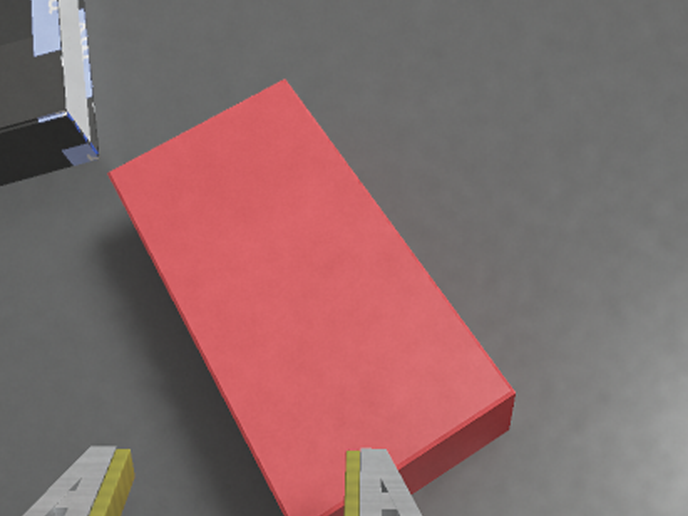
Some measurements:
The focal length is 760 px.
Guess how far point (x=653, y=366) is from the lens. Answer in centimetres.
It's roughly 19.0 centimeters from the lens.
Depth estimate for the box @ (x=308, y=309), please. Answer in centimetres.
That's 17.6 centimeters.
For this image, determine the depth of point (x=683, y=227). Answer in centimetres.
Point (x=683, y=227) sits about 20.6 centimeters away.
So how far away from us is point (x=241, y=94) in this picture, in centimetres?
I'd say 25.0 centimeters.
